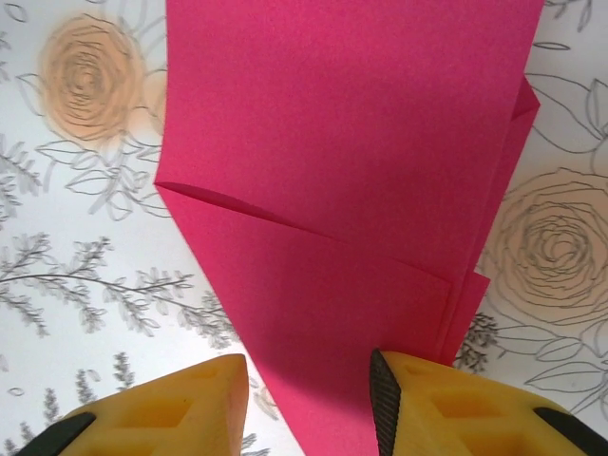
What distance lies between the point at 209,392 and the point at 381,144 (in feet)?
0.210

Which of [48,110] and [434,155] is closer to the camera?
[434,155]

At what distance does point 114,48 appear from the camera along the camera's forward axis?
0.379 ft

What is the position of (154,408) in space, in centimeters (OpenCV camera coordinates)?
(-2.9, 3.4, 6.9)

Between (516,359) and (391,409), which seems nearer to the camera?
(391,409)

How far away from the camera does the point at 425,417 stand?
6.0 centimetres

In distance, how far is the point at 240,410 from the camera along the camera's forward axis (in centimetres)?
8.6

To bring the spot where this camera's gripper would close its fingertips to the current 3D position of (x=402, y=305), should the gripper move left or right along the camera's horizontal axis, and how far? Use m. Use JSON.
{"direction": "right", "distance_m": 0.022}

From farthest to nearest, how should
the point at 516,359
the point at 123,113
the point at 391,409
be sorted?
the point at 123,113, the point at 516,359, the point at 391,409

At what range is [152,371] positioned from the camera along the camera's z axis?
12.6cm

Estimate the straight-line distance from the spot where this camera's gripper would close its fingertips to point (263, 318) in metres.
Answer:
0.022

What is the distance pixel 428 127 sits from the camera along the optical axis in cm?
8.1

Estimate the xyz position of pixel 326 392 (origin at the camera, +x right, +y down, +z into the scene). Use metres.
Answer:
(0.006, 0.047, 0.105)

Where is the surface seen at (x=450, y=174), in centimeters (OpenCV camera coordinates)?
(3.1, -1.2, 8.1)

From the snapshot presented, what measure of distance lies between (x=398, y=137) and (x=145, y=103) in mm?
80

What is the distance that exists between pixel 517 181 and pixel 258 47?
0.075 metres

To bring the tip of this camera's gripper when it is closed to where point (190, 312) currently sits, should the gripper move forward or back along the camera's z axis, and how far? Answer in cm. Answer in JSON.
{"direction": "forward", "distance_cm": 2.6}

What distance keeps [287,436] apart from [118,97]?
0.120 metres

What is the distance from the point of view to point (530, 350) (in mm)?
96

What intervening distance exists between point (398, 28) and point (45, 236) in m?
0.132

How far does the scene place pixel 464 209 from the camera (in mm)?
81

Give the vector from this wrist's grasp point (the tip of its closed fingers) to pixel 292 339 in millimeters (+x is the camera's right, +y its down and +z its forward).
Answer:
(-5, -4, 13)

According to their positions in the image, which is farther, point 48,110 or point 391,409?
point 48,110

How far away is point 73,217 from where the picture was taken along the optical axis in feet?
0.415

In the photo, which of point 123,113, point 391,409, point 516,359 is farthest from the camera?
point 123,113

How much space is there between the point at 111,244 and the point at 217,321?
4.5 cm

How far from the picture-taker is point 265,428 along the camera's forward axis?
0.117 metres
